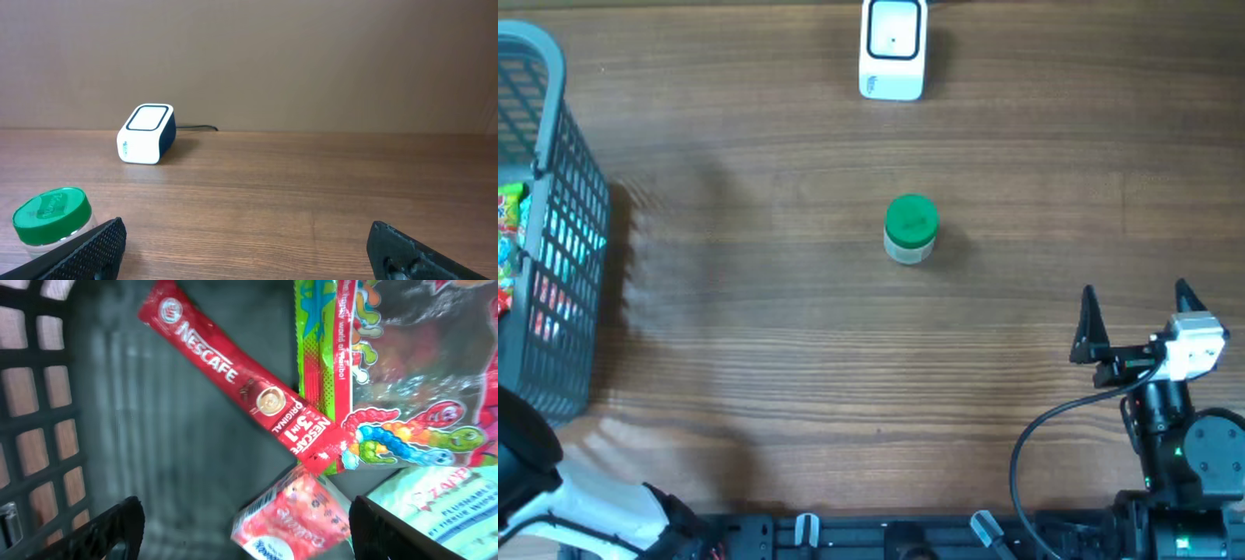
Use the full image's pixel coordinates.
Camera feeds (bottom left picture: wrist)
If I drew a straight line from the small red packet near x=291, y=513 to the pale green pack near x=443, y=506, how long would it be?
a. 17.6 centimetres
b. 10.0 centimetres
b.
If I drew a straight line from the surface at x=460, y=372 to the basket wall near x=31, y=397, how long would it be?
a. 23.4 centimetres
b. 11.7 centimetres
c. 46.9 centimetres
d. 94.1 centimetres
a.
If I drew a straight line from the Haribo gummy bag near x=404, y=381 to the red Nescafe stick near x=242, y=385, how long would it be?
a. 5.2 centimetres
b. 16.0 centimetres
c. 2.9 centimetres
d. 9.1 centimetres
d.
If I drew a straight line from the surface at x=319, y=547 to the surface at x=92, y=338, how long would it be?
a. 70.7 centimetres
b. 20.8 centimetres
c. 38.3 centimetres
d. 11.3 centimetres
b.
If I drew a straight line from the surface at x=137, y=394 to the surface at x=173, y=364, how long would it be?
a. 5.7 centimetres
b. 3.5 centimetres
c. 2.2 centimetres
b.
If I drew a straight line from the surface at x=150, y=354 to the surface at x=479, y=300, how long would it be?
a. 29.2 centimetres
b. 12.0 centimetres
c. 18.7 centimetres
c.
